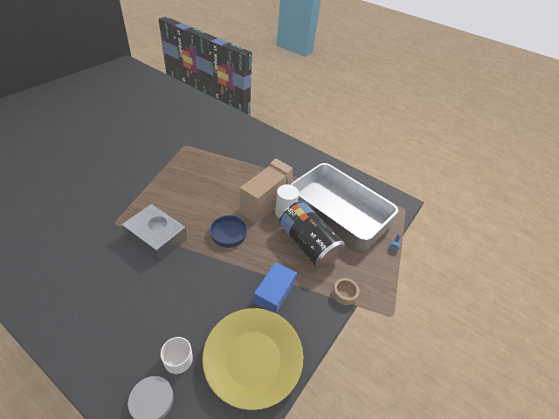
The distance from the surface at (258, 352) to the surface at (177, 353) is 118mm.
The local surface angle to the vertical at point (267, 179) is 90°.
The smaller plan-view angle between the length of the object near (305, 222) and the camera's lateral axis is 55°.
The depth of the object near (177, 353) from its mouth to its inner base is 27mm.
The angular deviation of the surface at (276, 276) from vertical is 90°.
